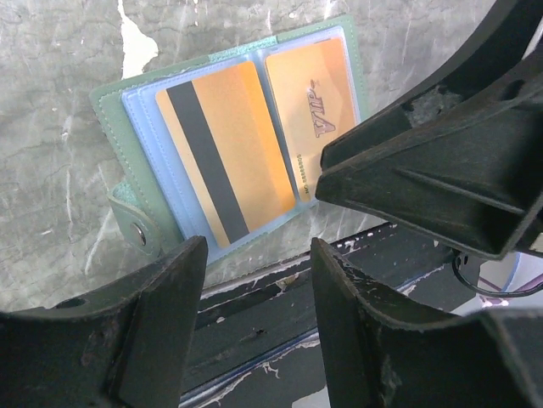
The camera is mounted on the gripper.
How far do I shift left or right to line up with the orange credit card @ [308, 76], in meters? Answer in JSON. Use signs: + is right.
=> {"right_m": 0.019}
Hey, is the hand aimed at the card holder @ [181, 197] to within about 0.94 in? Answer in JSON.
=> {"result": false}
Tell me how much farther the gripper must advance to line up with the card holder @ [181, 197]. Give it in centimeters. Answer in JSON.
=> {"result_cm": 2.7}
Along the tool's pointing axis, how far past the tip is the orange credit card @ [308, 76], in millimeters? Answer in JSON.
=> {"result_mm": 95}
